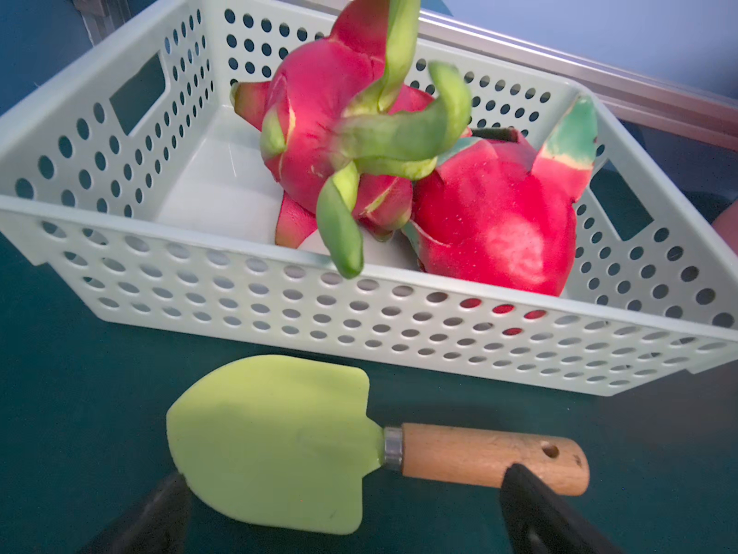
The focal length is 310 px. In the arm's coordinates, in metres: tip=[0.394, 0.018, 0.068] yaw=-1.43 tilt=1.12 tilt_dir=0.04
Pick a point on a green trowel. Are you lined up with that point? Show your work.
Green trowel: pixel (277, 445)
Where the gripper would land if it went straight down: (319, 491)
Gap right in the picture ≈ -0.020 m
Gap up in the picture ≈ 0.017 m
Picture right, in the arm's axes = (cos(yaw), sin(yaw)) = (cos(-1.43), sin(-1.43)) = (0.140, -0.990)
Picture up, in the arm's axes = (-sin(yaw), cos(yaw)) = (0.990, 0.140)
Move = gap right × picture right + gap up × picture up = -0.020 × (0.140, -0.990) + 0.017 × (0.990, 0.140) = (0.014, 0.022) m
Target = tip + move = (0.394, 0.018) + (0.014, 0.022) = (0.408, 0.040) m
Distance to move = √(0.014² + 0.022²) = 0.026 m
Lined up (within 0.02 m)? 0.026 ≥ 0.02, so no
